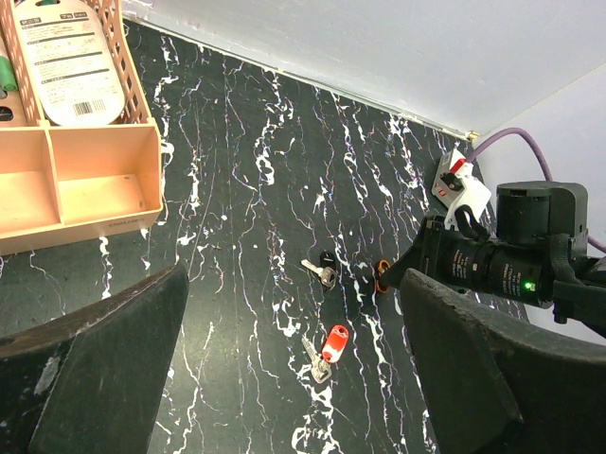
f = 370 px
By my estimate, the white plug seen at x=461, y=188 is seventeen inches from the camera.
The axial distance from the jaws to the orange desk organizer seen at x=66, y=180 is seven inches.
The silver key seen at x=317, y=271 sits eighteen inches from the camera.
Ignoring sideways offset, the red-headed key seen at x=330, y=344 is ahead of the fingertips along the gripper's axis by four inches.
